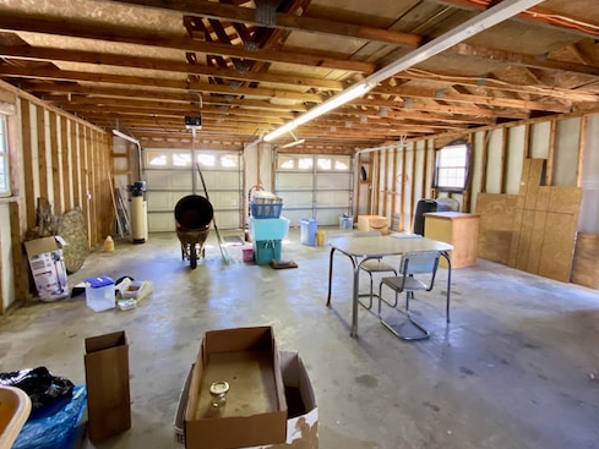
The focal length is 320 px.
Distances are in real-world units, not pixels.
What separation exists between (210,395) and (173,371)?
1126mm

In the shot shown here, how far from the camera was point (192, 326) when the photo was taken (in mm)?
3430

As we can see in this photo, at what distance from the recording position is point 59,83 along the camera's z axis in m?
3.98

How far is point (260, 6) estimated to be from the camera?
6.28 ft

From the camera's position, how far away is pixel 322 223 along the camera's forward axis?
10.7 meters

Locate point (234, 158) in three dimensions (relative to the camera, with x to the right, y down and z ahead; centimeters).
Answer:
(-197, -205, 945)

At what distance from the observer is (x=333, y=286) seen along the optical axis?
4.69 meters

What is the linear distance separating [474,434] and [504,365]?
100cm

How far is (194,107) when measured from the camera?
500cm

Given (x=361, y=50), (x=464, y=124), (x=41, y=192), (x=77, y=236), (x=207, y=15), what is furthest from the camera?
(x=464, y=124)

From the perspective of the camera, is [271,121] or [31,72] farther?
[271,121]

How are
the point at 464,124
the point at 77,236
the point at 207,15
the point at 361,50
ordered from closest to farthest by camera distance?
1. the point at 207,15
2. the point at 361,50
3. the point at 77,236
4. the point at 464,124

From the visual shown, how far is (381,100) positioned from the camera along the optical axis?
4.53 metres

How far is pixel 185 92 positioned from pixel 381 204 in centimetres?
744

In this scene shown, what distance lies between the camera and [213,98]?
14.9 feet

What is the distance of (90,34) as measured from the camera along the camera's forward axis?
2.28 m

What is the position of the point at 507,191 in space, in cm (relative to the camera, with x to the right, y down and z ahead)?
(403, -67, 610)

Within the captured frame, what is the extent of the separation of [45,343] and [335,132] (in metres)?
6.79

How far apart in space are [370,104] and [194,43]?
9.21ft

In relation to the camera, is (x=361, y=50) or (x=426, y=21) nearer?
(x=426, y=21)

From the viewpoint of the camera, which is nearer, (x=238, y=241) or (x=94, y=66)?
(x=94, y=66)

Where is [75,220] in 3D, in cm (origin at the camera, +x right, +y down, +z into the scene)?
(-386, -9, 544)

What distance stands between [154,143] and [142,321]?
6533 millimetres
